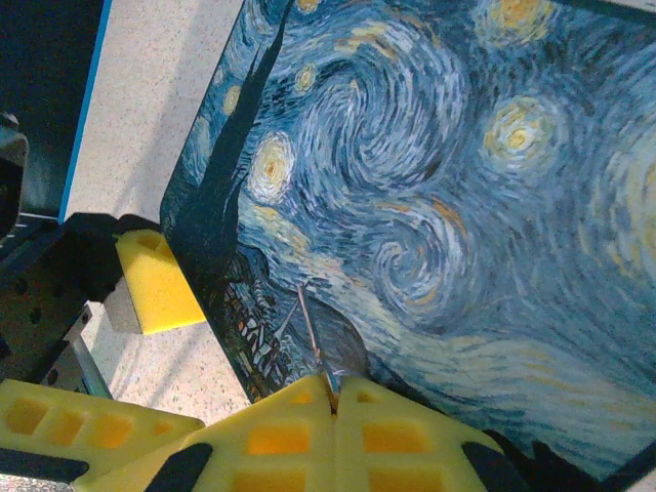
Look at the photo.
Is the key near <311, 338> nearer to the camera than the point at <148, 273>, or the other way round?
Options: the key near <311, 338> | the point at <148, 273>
the key near <311, 338>
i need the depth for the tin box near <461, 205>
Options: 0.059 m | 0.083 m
0.083 m
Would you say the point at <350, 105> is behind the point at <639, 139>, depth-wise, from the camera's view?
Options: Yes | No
Yes
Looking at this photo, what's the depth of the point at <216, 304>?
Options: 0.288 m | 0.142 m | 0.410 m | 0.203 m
0.142 m
